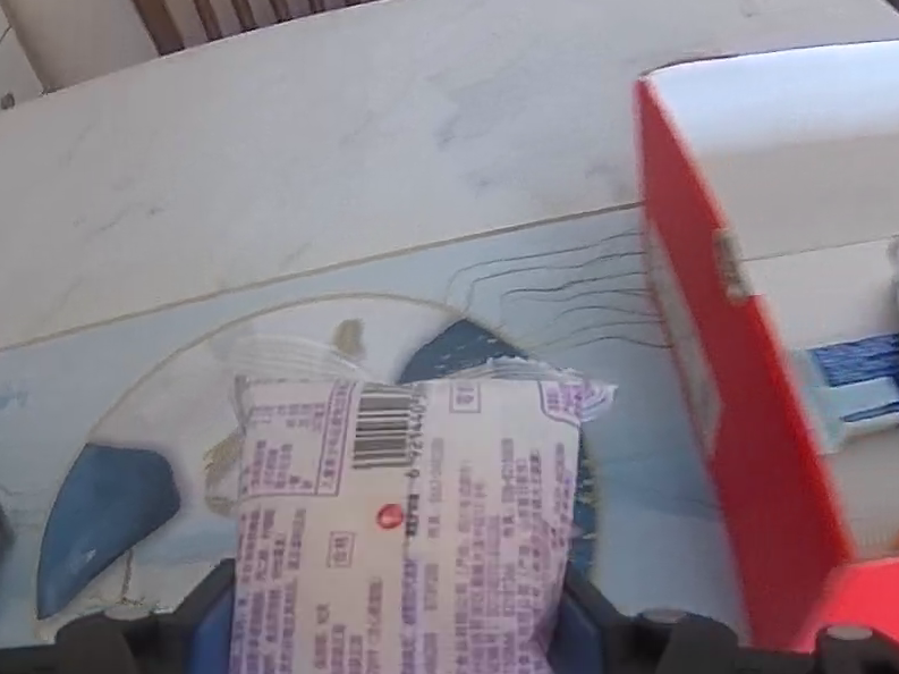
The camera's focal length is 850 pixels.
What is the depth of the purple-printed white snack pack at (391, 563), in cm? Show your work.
Physical span ≈ 5.0 cm
Edge pixels: (239, 551), (561, 577)
Span in the image = √((561 − 239)² + (577 − 551)²) = 323 px
Distance = focal length × physical span / span in the image = 850 × 5.0 / 323 = 13.2 cm
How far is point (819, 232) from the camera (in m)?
0.357
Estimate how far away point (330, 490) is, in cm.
13.4
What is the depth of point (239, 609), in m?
0.125
